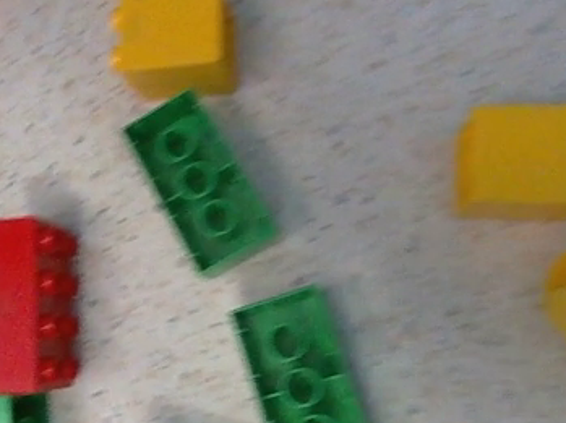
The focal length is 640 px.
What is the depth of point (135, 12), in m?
0.23
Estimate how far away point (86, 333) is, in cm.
25.4
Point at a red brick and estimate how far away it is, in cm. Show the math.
Position in the image: (33, 302)
Edges: (34, 216), (34, 393)
Size in the image = 393 - 216 = 177 px
Real size ≈ 6.3 cm
Distance from the camera = focal length × real size / size in the image = 640 × 6.3 / 177 = 22.8 cm
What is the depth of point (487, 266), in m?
0.23
